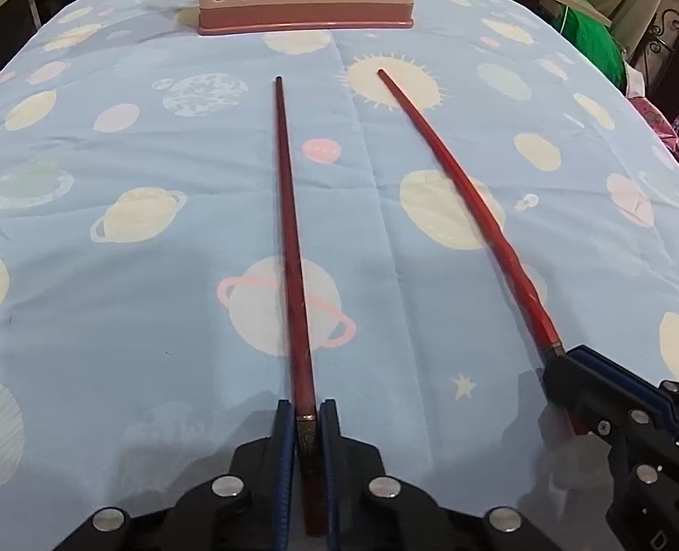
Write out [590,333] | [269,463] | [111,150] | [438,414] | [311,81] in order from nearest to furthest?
[269,463] → [438,414] → [590,333] → [111,150] → [311,81]

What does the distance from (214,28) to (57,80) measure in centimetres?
13.3

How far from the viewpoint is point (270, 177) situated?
7.01 inches

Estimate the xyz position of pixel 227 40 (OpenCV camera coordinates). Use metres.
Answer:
(-0.081, -0.183, 0.252)

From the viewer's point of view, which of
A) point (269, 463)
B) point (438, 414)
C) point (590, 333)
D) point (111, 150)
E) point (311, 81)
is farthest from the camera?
point (311, 81)

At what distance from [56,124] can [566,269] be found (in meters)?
0.310

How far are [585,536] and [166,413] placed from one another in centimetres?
17.2

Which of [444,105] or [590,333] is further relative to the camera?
[444,105]

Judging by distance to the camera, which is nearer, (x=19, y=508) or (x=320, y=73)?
(x=19, y=508)

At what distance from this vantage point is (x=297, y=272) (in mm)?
152

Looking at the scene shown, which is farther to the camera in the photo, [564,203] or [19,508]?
[564,203]

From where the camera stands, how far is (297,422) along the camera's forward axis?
12.0 centimetres

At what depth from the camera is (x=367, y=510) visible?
0.072 meters

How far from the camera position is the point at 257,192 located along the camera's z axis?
0.172m

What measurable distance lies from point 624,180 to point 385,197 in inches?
7.82

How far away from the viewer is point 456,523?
6.9cm

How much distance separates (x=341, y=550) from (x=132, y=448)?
0.086m

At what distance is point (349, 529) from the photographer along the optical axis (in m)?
0.066

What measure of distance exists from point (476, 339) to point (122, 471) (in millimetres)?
140

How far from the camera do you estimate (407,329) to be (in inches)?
5.74

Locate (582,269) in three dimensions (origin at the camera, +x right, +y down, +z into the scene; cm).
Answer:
(12.7, -0.6, 17.6)

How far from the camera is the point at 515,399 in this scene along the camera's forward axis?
5.36 inches

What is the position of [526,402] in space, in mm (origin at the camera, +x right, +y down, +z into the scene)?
(75, 48, 136)
